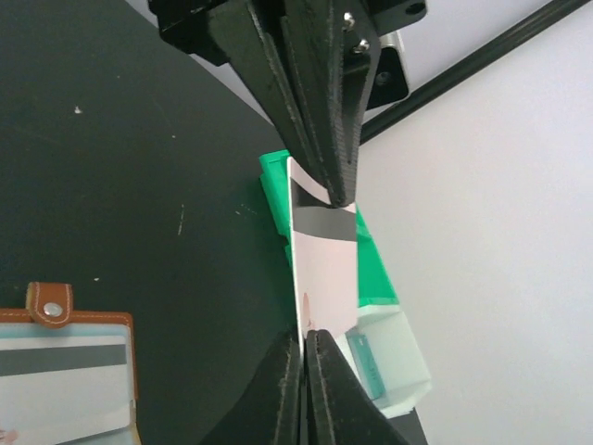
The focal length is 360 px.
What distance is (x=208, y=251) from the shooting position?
0.367m

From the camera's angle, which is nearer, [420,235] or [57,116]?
[57,116]

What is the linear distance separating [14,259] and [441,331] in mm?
623

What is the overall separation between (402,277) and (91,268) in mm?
581

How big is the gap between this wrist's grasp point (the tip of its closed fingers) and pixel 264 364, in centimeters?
2.5

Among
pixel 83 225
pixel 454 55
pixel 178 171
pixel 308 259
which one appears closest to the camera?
pixel 308 259

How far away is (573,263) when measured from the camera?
1.824 ft

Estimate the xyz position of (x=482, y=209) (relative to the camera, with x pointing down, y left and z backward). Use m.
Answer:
(-0.025, -0.347, -0.661)

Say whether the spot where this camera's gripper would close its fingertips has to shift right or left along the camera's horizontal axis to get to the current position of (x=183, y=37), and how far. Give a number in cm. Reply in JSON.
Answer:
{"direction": "left", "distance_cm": 4.4}

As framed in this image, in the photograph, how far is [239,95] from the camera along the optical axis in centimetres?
69.9

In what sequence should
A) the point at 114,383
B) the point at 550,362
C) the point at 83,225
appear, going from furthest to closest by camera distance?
the point at 550,362, the point at 83,225, the point at 114,383

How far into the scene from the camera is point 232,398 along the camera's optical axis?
0.988 feet

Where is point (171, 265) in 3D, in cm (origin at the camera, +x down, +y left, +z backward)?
(3.7, 10.6, -31.8)

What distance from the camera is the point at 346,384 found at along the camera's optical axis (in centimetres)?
6.5

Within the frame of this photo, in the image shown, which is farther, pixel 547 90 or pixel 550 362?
pixel 547 90

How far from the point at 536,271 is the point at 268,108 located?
61.8 centimetres

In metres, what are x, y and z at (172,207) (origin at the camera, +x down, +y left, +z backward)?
(-0.016, 0.118, -0.356)

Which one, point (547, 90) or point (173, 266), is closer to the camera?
point (173, 266)

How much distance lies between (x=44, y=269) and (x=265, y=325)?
0.718 feet

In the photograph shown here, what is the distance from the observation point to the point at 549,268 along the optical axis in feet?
1.876

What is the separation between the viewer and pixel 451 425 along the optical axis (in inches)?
22.77

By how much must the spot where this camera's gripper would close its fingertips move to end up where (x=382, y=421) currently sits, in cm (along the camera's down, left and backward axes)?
(-0.3, -1.1, 4.0)

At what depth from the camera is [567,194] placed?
1.938ft

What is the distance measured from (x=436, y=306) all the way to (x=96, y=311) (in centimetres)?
57.5

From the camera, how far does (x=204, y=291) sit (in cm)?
33.6

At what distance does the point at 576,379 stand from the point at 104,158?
0.662m

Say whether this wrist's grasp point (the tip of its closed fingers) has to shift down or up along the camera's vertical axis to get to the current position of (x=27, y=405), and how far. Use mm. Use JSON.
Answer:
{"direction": "down", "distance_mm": 60}
